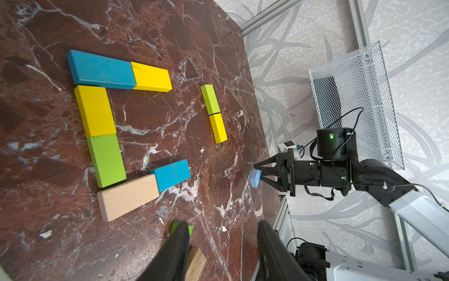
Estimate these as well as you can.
### left or right of the jaws: the green block at <103, 144>
Reply in plain English.
Going by the photo, left.

### How far do I need to slide sideways to line up with the plain wooden block at <122, 198>? Reply in plain English.
4.3 inches left or so.

### How far to go forward till I'm level with the plain wooden block at <122, 198>? Reply in plain English.
2.5 inches from the fingertips.

### Which way should the end effector shift to line up with the yellow block at <152, 77>, left or right? Reply in plain English.
That's left.

